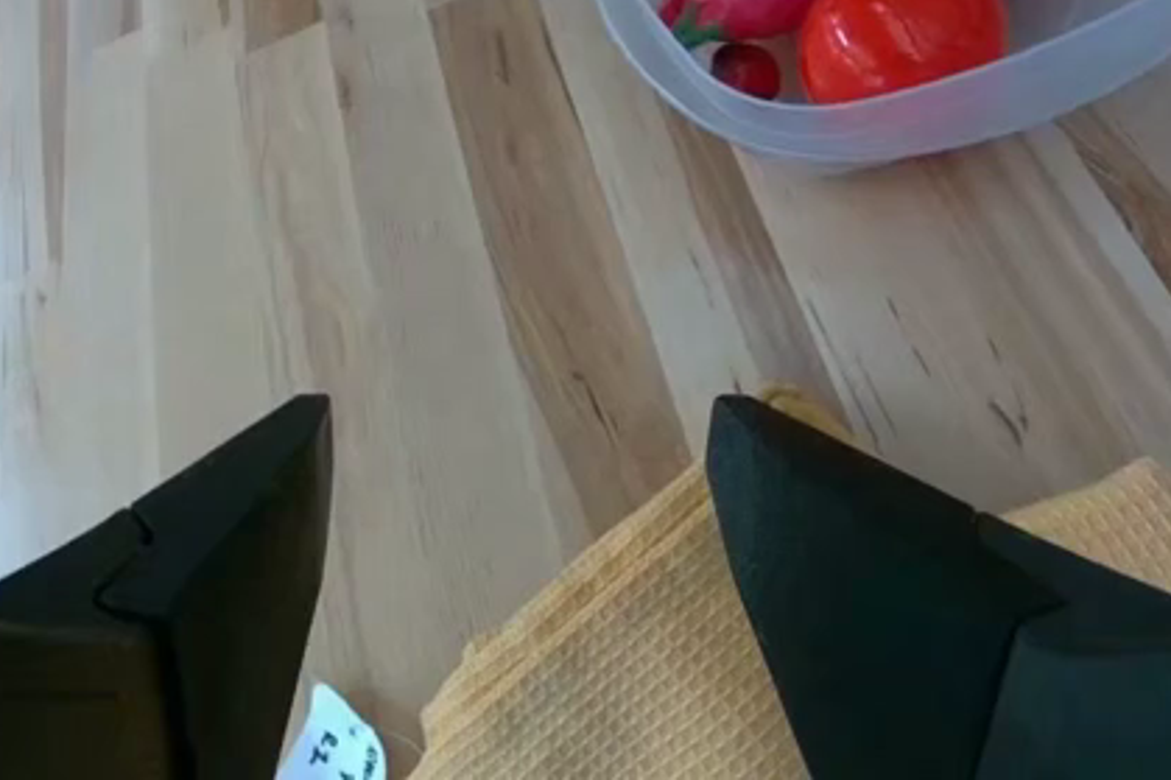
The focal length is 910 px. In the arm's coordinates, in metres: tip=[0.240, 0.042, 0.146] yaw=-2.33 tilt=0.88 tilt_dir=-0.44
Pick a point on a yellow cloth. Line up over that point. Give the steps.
Yellow cloth: at (613, 686)
Going straight down, the gripper lands at: (687, 589)
Gap right in the picture ≈ -0.021 m
Gap up in the picture ≈ -0.020 m
Picture right, in the arm's axes = (cos(yaw), sin(yaw)) = (cos(-2.33), sin(-2.33)) = (-0.688, -0.725)
Picture up, in the arm's axes = (-sin(yaw), cos(yaw)) = (0.725, -0.688)
Move = gap right × picture right + gap up × picture up = -0.021 × (-0.688, -0.725) + (-0.020) × (0.725, -0.688) = (0.000, 0.029) m
Goal = tip + move = (0.240, 0.042) + (0.000, 0.029) = (0.240, 0.071) m
Length of the move = √(0.000² + 0.029²) = 0.029 m
Lined up already (within 0.02 m)? 0.029 ≥ 0.02, so no
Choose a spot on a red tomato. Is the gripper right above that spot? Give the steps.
Red tomato: at (906, 23)
Going straight down, the gripper lands at: (687, 589)
Gap right in the picture ≈ 0.078 m
Gap up in the picture ≈ 0.147 m
Picture right, in the arm's axes = (cos(yaw), sin(yaw)) = (cos(-2.33), sin(-2.33)) = (-0.688, -0.725)
Picture up, in the arm's axes = (-sin(yaw), cos(yaw)) = (0.725, -0.688)
Move = gap right × picture right + gap up × picture up = 0.078 × (-0.688, -0.725) + 0.147 × (0.725, -0.688) = (0.053, -0.158) m
Goal = tip + move = (0.240, 0.042) + (0.053, -0.158) = (0.293, -0.116) m
Length of the move = √(0.053² + (-0.158)²) = 0.167 m
Lined up (within 0.02 m)? 0.167 ≥ 0.02, so no
